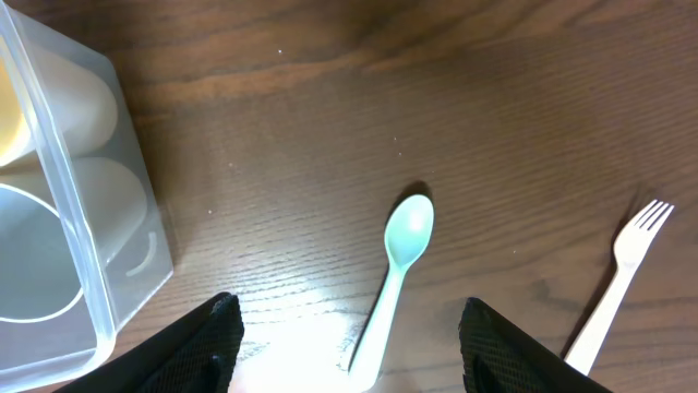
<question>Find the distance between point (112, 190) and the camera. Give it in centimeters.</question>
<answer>20.4 centimetres</answer>
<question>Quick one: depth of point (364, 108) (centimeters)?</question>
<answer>24.9 centimetres</answer>
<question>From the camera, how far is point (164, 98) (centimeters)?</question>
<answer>24.4 centimetres</answer>
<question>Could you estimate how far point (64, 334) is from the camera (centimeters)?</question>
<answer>18.6 centimetres</answer>
